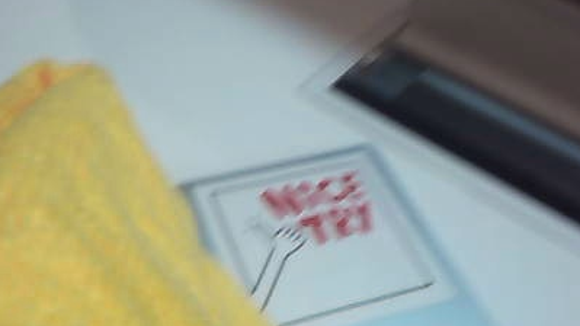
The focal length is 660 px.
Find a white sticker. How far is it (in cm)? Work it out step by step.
Location: (310, 240)
Opposite edges: (222, 260), (403, 211)
Span in the image = √((403 − 222)² + (260 − 211)²) = 188 px
True span ≈ 8.8 cm
Distance = focal length × true span ÷ span in the image = 660 × 8.8 ÷ 188 = 30.9 cm
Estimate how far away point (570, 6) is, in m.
0.359
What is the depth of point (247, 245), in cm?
28.6
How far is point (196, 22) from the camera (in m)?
0.414
